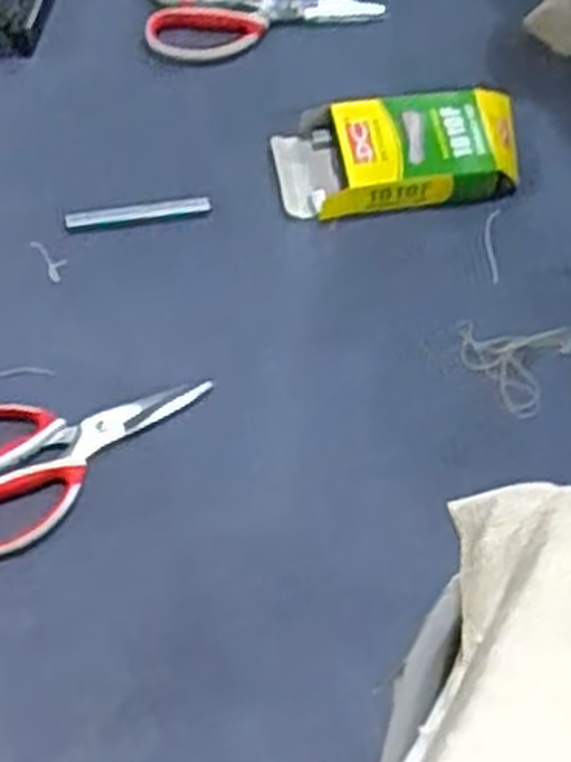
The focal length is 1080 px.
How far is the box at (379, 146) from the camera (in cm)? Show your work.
Endpoints: (275, 169), (516, 138)
Physical size ≈ 18.0 cm
Size in the image = √((516 - 275)² + (169 - 138)²) = 243 px
Distance = focal length × physical size / size in the image = 1080 × 18.0 / 243 = 80.0 cm
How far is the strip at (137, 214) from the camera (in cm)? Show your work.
Endpoints: (62, 223), (212, 205)
Physical size ≈ 10.9 cm
Size in the image = √((212 - 62)² + (223 - 205)²) = 151 px
Distance = focal length × physical size / size in the image = 1080 × 10.9 / 151 = 78.0 cm
